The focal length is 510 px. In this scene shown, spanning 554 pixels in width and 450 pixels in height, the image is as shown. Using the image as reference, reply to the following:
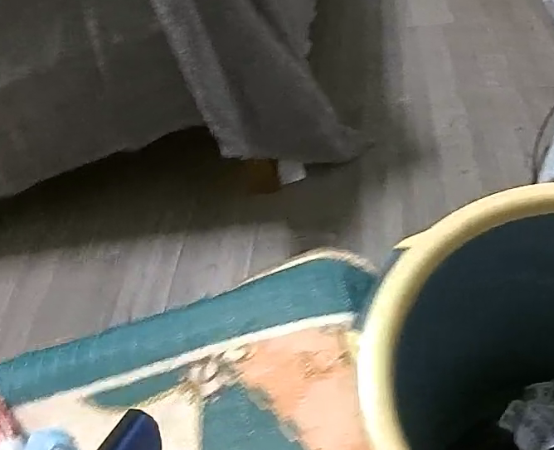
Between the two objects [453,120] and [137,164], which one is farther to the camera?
[137,164]

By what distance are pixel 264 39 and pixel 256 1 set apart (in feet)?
0.181

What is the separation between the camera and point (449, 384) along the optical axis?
1.236 ft

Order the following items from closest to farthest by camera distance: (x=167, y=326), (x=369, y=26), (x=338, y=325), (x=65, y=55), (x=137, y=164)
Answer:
(x=338, y=325) → (x=167, y=326) → (x=65, y=55) → (x=137, y=164) → (x=369, y=26)

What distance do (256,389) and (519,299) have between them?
200 mm

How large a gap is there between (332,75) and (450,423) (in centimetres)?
74.0

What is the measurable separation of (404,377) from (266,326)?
9.4 centimetres

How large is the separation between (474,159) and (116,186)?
2.090 feet

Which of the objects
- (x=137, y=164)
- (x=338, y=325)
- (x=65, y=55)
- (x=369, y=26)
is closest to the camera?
(x=338, y=325)

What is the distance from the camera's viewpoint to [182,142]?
0.966m

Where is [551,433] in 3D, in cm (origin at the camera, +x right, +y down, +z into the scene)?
(23.3, 18.0, 36.8)

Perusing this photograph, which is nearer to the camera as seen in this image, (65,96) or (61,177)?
(65,96)

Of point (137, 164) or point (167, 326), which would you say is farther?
point (137, 164)

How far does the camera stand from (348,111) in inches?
34.61

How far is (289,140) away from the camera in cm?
72.3

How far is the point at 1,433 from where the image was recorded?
308mm

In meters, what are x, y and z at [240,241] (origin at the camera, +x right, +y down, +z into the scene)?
(-0.053, 0.023, 0.736)

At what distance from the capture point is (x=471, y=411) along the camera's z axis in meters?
0.421

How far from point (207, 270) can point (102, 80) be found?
0.308 m

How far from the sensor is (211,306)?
1.132 feet

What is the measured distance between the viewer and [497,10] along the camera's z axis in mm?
1031

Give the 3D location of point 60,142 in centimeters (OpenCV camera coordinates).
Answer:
(-34.7, -13.5, 75.7)

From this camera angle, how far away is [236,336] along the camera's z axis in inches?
12.70
